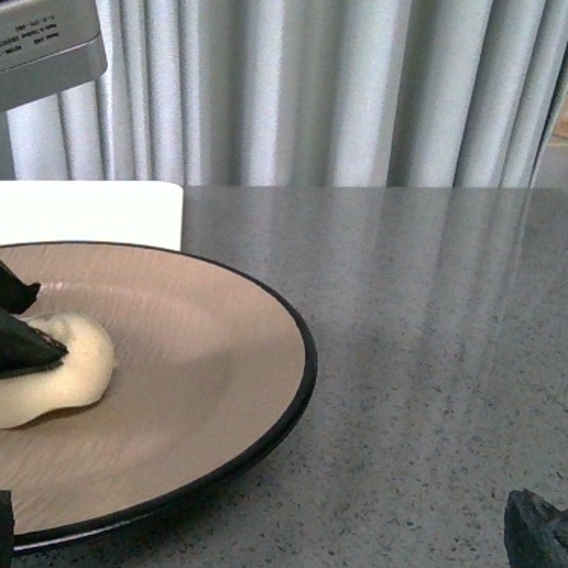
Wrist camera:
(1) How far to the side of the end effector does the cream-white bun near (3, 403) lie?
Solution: Best guess: 3.3 inches to the left.
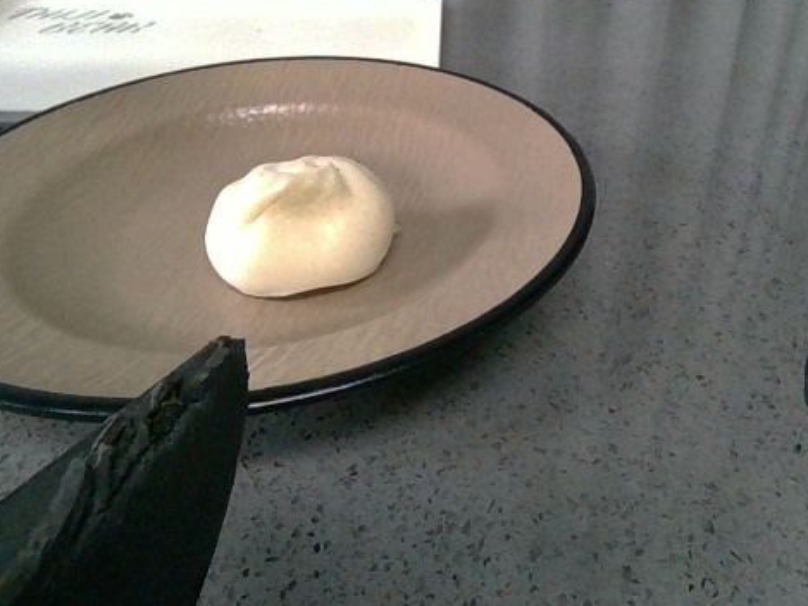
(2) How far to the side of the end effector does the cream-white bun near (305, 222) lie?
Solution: Best guess: 2.1 inches to the left.
